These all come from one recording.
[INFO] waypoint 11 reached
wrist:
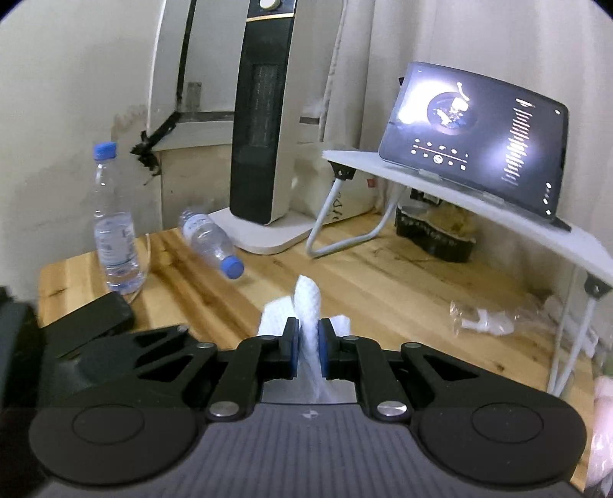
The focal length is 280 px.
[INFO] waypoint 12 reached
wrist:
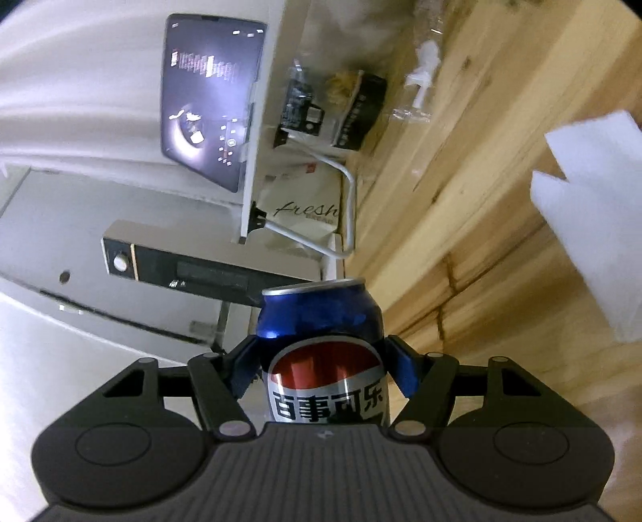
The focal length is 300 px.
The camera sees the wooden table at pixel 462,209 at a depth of 24.3 centimetres.
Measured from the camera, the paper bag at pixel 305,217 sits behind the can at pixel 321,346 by 58.5 centimetres.
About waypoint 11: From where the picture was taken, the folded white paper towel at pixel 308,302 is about 13.3 centimetres away.
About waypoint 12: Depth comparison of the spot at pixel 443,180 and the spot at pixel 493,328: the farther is the spot at pixel 443,180.
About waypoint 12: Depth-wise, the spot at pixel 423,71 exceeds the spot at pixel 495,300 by 13.0 centimetres.
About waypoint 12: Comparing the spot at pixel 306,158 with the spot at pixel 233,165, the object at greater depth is the spot at pixel 306,158.
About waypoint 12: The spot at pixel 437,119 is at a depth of 30.5 centimetres.
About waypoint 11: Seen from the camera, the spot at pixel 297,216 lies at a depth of 66.2 centimetres.
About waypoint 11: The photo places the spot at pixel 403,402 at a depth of 5.7 centimetres.
